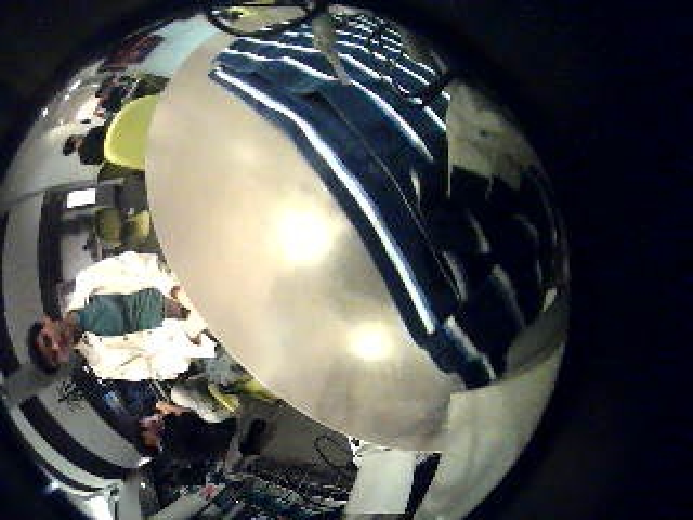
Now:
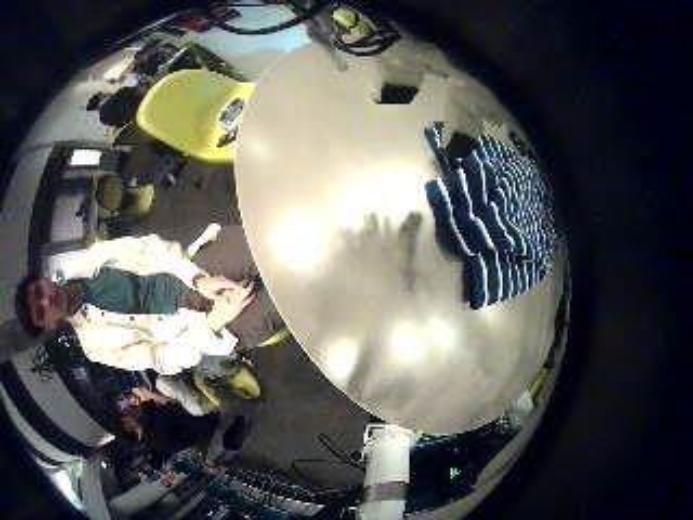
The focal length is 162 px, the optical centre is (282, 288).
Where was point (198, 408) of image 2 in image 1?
[213, 415]
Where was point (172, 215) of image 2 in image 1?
hidden
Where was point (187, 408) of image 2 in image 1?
[202, 416]
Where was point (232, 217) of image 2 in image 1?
hidden
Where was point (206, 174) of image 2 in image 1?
hidden
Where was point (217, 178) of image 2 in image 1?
hidden
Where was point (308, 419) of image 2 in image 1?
hidden
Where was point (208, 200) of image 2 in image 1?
hidden
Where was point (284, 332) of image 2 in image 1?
hidden
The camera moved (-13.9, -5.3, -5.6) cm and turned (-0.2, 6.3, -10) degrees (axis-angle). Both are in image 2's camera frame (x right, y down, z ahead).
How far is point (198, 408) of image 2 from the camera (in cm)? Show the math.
Same point in image 1: (213, 415)
Lens distortion: too large to triangulate
Depth by eye ≈ 86.7 cm
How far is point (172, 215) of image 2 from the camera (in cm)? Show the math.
Same point in image 1: hidden, so can't triangulate
Depth by eye ≈ 147.0 cm
